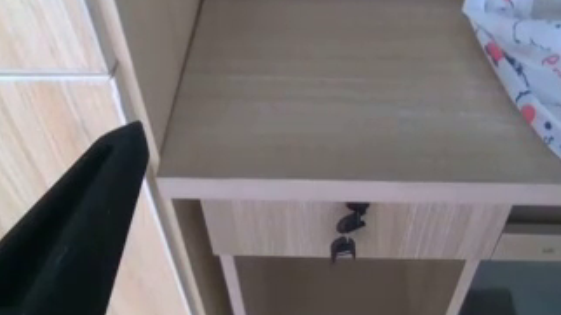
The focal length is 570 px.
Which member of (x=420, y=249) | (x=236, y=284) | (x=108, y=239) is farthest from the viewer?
(x=236, y=284)

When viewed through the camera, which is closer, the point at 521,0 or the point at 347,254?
the point at 347,254

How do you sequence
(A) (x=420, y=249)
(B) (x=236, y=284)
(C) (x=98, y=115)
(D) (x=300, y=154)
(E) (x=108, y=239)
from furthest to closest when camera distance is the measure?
1. (B) (x=236, y=284)
2. (A) (x=420, y=249)
3. (D) (x=300, y=154)
4. (C) (x=98, y=115)
5. (E) (x=108, y=239)

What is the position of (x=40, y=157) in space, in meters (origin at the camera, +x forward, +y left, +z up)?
(0.492, 0.200, -0.001)

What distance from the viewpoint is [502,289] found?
1174 millimetres

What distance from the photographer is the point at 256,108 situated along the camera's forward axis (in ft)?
1.80

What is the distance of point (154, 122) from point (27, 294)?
416mm

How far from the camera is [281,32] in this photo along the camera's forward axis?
622mm

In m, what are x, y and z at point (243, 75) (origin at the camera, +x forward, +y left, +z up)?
(0.579, 0.037, 0.081)

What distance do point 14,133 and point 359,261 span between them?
28.46 inches

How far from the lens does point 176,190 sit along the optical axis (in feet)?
1.67

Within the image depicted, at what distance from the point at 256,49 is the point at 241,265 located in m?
0.26

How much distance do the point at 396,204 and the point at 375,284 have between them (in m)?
0.55

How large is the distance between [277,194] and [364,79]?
0.510 ft

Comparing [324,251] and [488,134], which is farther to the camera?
[324,251]

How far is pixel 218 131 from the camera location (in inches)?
20.93

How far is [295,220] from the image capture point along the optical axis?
0.55m

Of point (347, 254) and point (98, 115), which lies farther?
point (347, 254)

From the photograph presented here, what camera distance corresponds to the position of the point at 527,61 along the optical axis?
50.5 cm

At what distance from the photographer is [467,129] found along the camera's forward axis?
20.50 inches

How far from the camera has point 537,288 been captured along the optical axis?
3.851ft

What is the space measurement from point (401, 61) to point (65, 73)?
32.5 cm

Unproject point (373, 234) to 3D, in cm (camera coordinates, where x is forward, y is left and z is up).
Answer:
(56.1, -9.2, -7.7)
